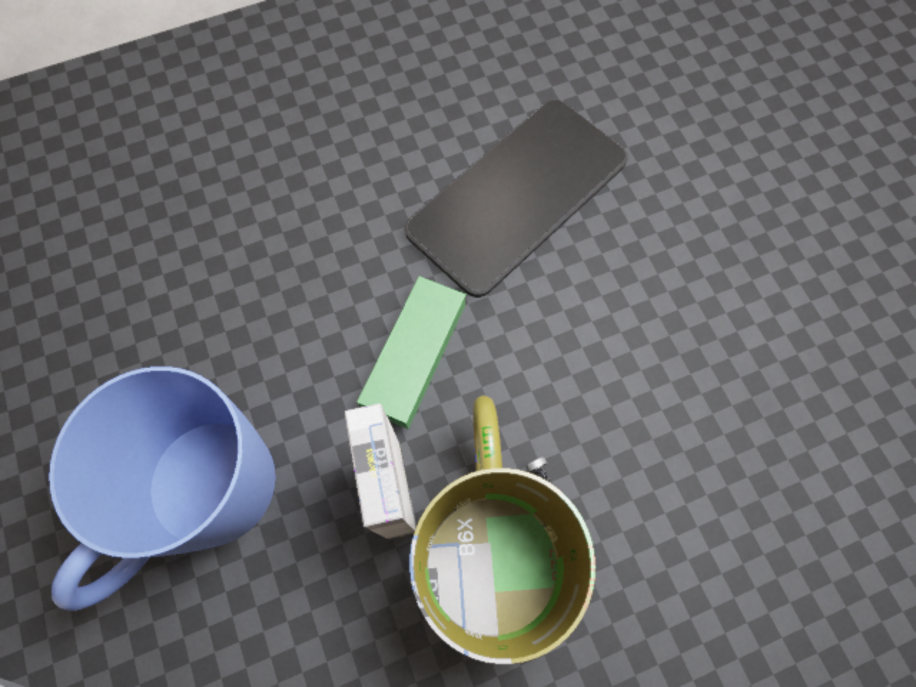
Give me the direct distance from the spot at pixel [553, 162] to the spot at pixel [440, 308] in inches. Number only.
5.1

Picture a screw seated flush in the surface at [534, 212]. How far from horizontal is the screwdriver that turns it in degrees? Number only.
90

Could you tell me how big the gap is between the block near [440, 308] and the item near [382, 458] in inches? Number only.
0.4

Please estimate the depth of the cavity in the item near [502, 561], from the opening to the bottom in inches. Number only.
3.4

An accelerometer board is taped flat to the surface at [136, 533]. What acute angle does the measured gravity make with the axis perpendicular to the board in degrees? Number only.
84

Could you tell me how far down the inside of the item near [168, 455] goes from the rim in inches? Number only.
3.1

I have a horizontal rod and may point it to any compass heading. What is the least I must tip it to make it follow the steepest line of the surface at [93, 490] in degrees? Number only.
85

